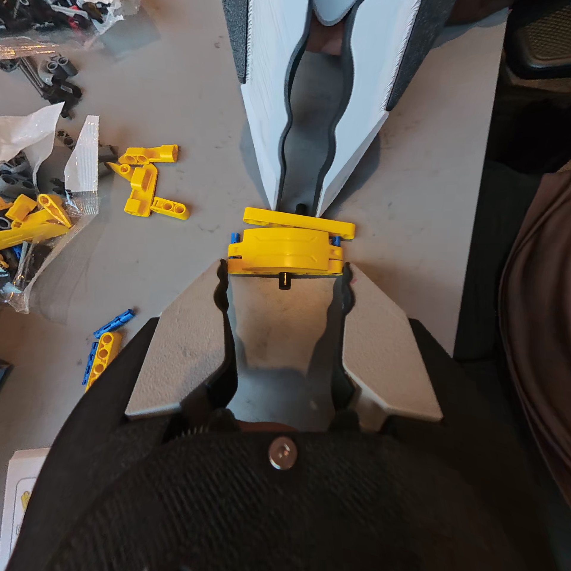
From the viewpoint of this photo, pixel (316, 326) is 14.7 centimeters away.
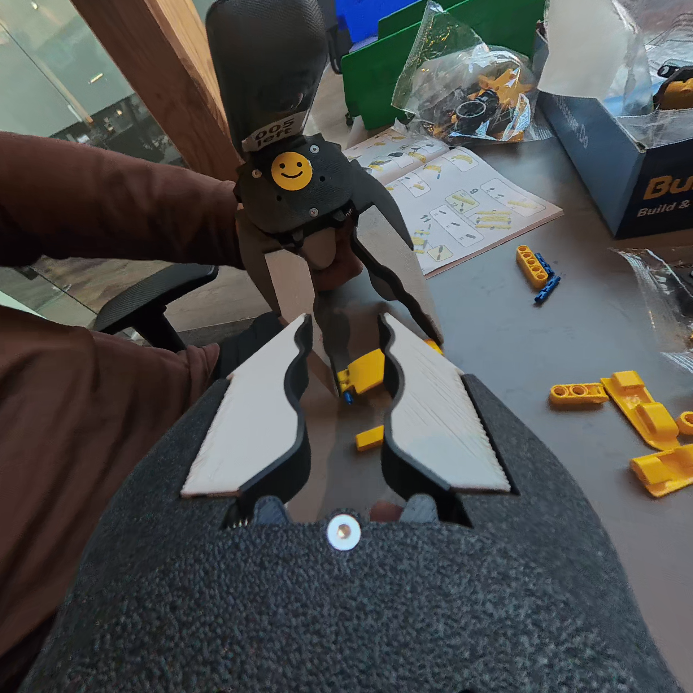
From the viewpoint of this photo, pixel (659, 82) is 24.3 centimeters away.
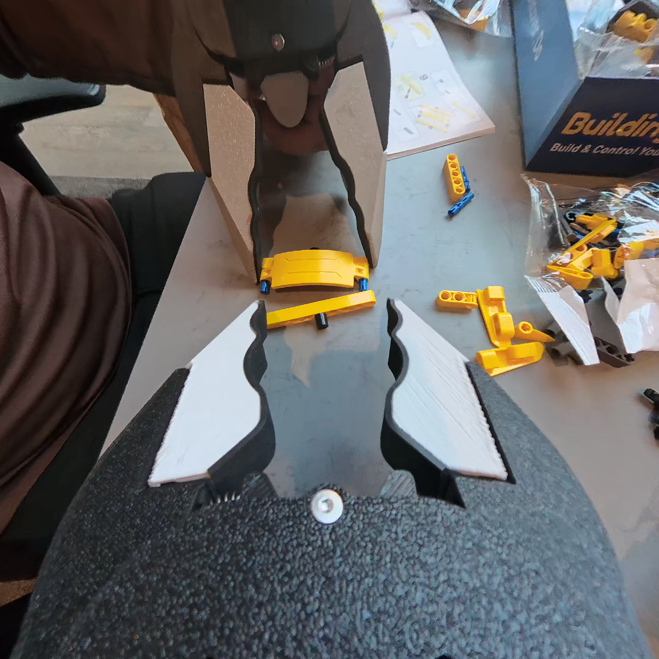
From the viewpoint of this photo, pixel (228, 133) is 14.4 centimeters away.
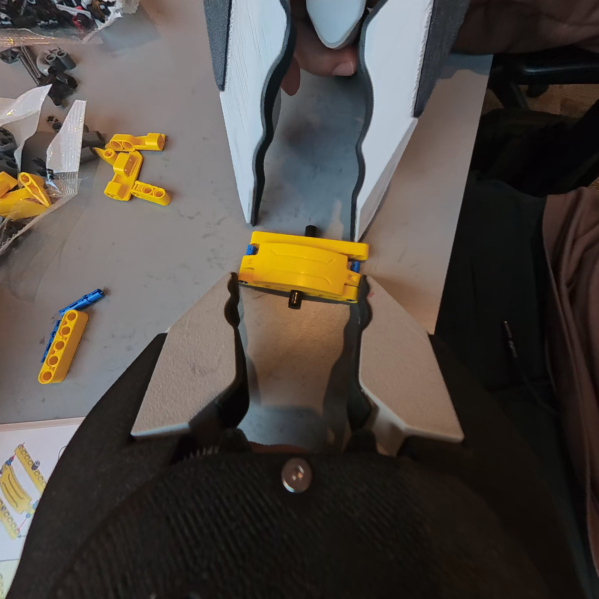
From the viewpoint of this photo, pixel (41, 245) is 15.7 centimeters away.
